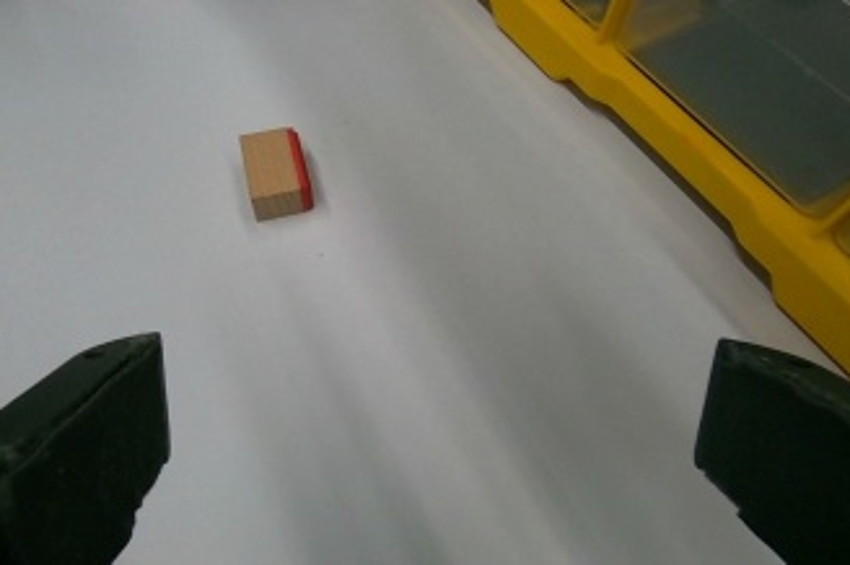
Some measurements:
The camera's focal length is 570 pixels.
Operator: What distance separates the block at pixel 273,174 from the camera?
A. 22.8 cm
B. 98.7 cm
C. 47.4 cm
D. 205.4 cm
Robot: A.
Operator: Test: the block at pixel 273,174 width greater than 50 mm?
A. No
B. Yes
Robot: A.
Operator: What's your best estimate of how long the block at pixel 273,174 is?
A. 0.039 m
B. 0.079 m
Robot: A.
